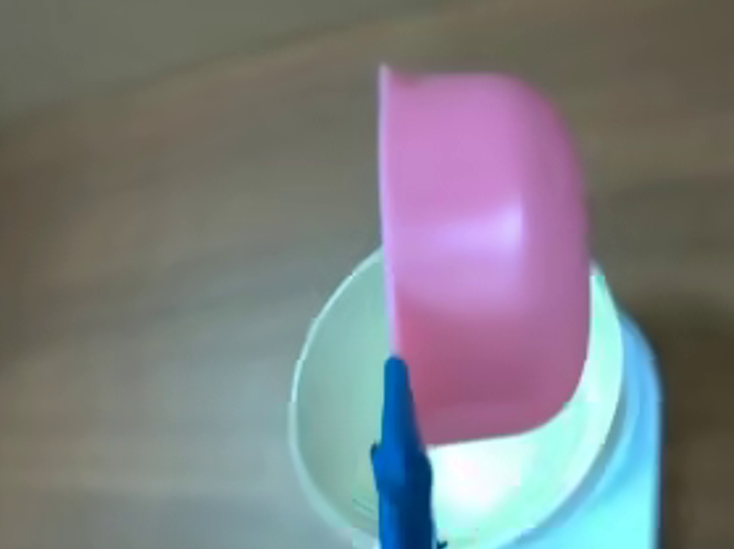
The 3D distance between the spot at pixel x=240, y=40 and the spot at pixel x=264, y=185 comes to 14.9 centimetres.
Checking the spot at pixel x=445, y=534 against the spot at pixel x=240, y=40, the one with less depth is the spot at pixel x=445, y=534.
The spot at pixel x=264, y=185 has a depth from the camera of 67.3 centimetres.
The distance of the spot at pixel x=703, y=227 from the spot at pixel x=59, y=256 is about 55.3 centimetres.
The estimated depth of the spot at pixel x=703, y=227 from the camera is 46.6 centimetres.
For the spot at pixel x=59, y=256 versus the spot at pixel x=574, y=43, the deeper object is the spot at pixel x=59, y=256.
The distance from the camera to the spot at pixel x=195, y=355 comes out to 63.1 centimetres.
